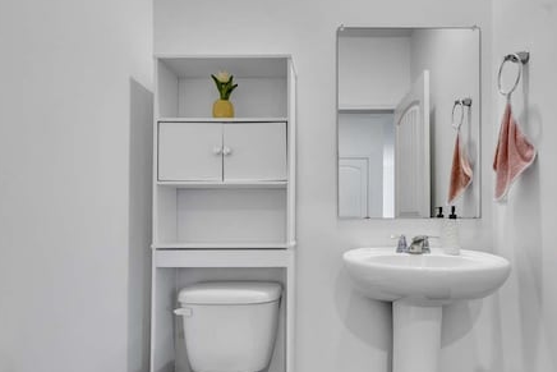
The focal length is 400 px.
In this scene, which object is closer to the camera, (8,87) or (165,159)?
(8,87)

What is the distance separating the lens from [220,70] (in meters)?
1.83

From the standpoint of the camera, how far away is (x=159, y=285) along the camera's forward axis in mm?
1688

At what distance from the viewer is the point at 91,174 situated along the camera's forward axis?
4.64 feet

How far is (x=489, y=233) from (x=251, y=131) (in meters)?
1.15

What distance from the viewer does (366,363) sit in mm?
1724

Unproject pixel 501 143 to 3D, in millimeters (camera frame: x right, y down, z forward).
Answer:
(863, -164, 1460)

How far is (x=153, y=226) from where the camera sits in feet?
5.47

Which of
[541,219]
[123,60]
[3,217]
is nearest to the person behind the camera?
[3,217]

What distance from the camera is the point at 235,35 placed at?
1.89m

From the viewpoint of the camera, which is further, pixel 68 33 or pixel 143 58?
pixel 143 58

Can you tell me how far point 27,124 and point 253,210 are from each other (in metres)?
0.94

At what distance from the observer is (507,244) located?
154 cm

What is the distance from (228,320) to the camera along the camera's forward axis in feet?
5.21

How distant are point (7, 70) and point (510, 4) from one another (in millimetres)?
1741

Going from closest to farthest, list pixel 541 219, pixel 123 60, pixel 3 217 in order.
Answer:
pixel 3 217, pixel 541 219, pixel 123 60

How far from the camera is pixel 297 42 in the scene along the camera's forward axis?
1.86 m

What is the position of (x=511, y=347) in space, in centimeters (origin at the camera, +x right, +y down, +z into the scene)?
(95, 65, 148)

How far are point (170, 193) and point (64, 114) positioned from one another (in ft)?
1.99

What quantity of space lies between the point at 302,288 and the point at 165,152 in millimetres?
818

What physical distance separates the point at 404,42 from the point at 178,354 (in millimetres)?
1754

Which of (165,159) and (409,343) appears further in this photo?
(165,159)

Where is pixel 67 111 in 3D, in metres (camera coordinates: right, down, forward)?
(-0.62, -0.22, 1.30)
